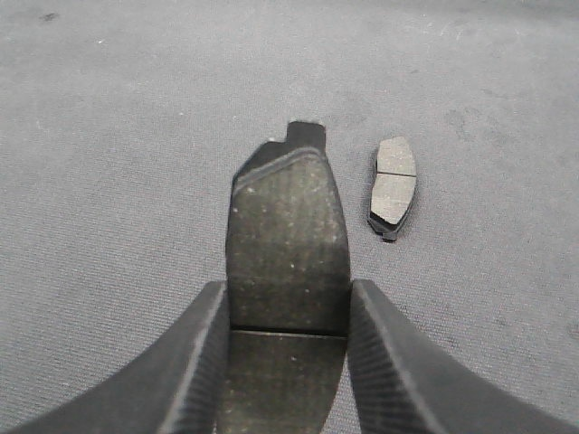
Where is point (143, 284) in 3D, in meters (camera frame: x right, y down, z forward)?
(-0.110, 0.061, 0.340)

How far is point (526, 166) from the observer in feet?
1.316

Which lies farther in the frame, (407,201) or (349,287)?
(407,201)

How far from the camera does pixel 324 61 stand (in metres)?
0.512

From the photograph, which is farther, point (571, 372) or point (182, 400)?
point (571, 372)

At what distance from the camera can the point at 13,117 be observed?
0.465 meters

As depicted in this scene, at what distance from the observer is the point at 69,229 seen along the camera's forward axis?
0.374m

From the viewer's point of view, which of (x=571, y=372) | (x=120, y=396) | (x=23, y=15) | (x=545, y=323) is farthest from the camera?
(x=23, y=15)

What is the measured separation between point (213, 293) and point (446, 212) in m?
0.306

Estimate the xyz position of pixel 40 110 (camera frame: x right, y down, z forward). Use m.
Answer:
(-0.259, -0.097, 0.470)

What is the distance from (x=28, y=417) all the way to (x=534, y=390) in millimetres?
321

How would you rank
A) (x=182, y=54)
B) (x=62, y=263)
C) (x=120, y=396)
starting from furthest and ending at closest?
(x=182, y=54) > (x=62, y=263) > (x=120, y=396)

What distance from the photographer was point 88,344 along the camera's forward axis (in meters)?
0.313

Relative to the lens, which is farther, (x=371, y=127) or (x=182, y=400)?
(x=371, y=127)

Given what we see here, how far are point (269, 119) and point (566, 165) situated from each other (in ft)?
0.906

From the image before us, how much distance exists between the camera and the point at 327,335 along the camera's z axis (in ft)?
0.410

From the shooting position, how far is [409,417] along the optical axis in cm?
7.6

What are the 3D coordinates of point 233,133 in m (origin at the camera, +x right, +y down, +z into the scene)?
(-0.054, -0.069, 0.440)

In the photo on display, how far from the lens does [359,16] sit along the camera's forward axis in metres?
0.571

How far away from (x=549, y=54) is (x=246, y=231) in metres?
0.523

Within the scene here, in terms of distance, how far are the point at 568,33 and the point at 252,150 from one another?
1.347 ft

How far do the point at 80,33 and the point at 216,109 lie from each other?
0.238 metres

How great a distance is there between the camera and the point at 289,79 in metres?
0.493
